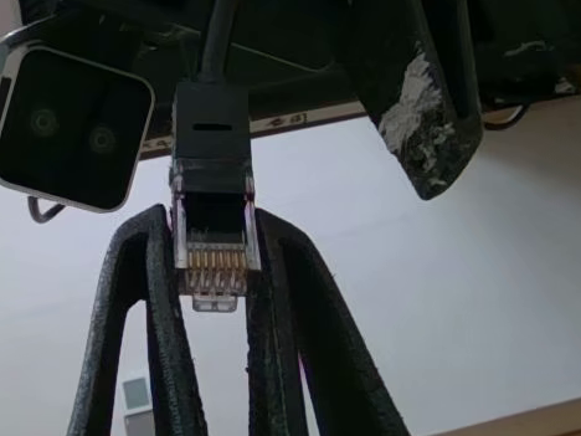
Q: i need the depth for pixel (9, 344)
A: ~1.73 m
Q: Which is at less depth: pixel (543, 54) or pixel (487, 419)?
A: pixel (543, 54)
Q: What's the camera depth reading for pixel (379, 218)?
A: ~1.94 m
